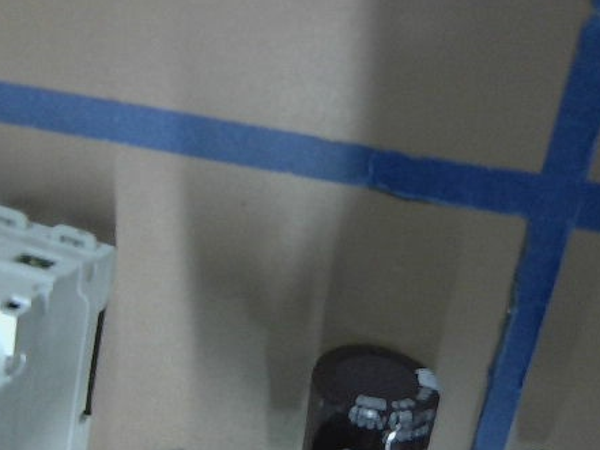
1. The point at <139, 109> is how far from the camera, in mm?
150
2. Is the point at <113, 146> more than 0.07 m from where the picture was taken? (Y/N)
Y
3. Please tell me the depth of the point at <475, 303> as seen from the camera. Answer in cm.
14.9
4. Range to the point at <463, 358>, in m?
0.154
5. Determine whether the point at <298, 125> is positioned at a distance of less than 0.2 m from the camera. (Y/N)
Y
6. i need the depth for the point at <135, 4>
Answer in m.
0.144
